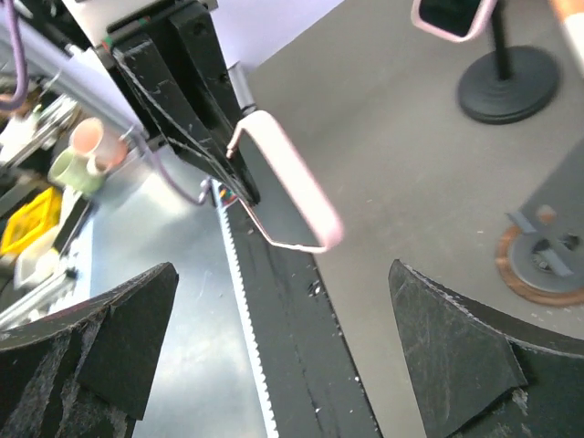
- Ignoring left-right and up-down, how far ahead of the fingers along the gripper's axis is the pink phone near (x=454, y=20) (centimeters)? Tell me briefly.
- Around 26.8 cm forward.
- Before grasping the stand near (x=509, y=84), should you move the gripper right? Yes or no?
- yes
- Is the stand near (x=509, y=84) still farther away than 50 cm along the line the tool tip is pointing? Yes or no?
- no
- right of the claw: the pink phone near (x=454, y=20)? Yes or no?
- yes
